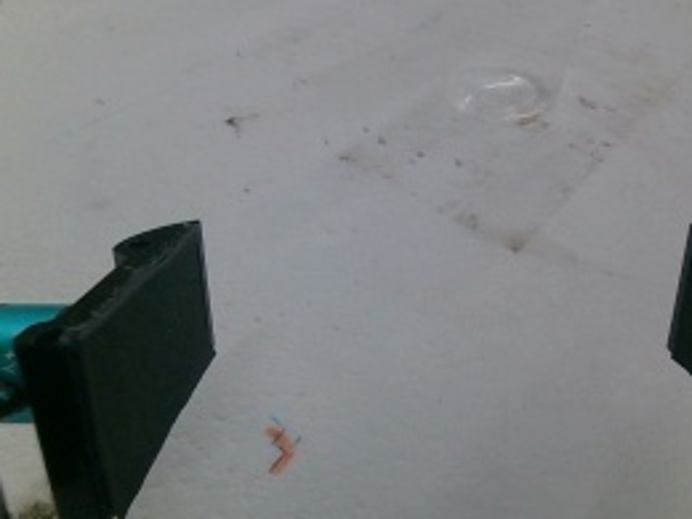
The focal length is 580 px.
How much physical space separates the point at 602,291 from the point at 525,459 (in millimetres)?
60

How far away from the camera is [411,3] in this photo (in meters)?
0.314

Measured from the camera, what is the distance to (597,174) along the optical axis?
203 mm

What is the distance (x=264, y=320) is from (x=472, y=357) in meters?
0.056

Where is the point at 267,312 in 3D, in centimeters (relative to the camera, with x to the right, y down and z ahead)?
(-2.1, 1.4, 16.1)

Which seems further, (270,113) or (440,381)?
(270,113)

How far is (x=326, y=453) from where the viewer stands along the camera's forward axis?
0.430 ft

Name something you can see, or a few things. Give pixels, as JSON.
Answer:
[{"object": "single clear plastic cup", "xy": [517, 19]}]

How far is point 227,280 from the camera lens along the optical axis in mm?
169

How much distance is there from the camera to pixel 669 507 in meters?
0.120

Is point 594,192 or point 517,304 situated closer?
point 517,304

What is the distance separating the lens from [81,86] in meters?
0.251

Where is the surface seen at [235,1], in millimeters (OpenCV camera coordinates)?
(-60, -141, 317)

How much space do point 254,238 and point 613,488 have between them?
11.9cm

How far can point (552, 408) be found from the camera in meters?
0.137

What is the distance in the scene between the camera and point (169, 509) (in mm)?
123

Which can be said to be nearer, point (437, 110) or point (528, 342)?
point (528, 342)

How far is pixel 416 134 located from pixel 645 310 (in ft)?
0.349
